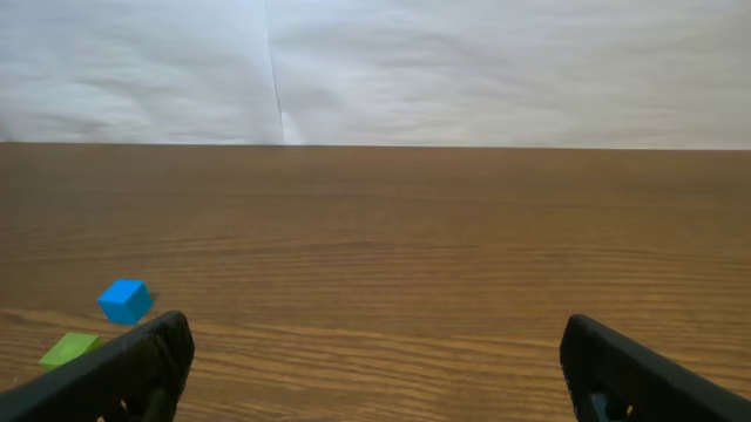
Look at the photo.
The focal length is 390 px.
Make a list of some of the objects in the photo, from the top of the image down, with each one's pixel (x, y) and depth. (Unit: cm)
- blue cube: [126, 301]; 31.9 cm
- green cube: [70, 346]; 27.9 cm

